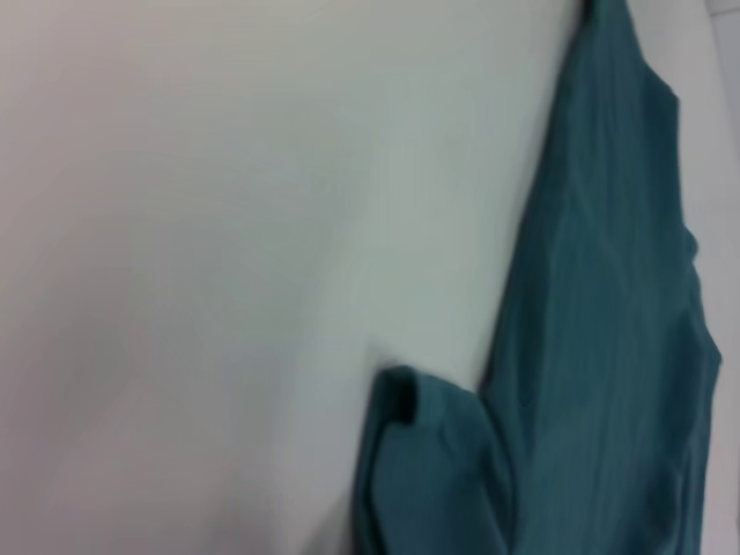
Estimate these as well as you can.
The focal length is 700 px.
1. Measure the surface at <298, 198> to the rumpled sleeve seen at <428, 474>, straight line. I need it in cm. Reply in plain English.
Taking depth into account, the surface at <298, 198> and the rumpled sleeve seen at <428, 474> are 11.2cm apart.
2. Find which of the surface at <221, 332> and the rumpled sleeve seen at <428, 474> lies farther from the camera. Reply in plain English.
Of the surface at <221, 332> and the rumpled sleeve seen at <428, 474>, the more remote from the camera is the rumpled sleeve seen at <428, 474>.
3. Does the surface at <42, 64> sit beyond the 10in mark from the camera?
No
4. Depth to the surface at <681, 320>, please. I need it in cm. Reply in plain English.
From where the picture was taken, the surface at <681, 320> is about 61.1cm away.
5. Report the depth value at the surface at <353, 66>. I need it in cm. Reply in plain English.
Relative to the camera, the surface at <353, 66> sits at a depth of 23.0cm.
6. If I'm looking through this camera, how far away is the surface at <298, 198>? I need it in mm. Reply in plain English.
From the viewpoint of this photo, the surface at <298, 198> is 200mm away.
